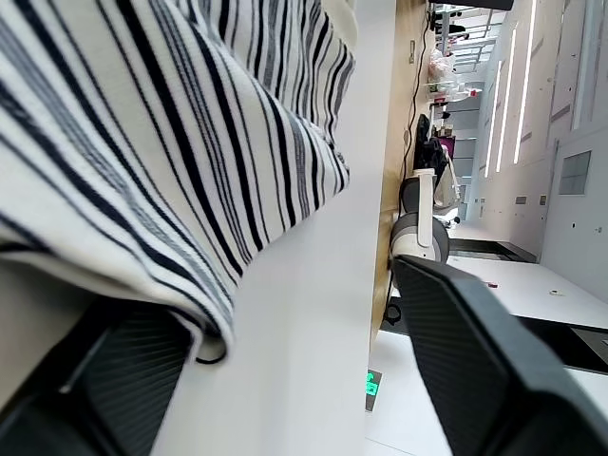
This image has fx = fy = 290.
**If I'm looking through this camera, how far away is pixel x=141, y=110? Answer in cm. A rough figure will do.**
7 centimetres.

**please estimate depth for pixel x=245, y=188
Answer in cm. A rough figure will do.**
11 centimetres.

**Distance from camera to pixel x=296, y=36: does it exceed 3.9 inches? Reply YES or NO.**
YES.

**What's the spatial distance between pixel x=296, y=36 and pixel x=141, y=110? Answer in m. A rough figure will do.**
0.09 metres.

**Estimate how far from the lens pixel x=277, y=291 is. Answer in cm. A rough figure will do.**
16 centimetres.

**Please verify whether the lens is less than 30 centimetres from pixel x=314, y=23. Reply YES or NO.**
YES.

